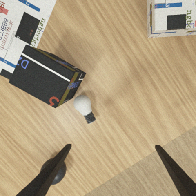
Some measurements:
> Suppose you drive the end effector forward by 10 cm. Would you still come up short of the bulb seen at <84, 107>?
no
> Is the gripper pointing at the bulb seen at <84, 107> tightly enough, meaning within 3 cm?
no
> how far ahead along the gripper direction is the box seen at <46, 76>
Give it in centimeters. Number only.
0.8
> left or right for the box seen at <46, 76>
left
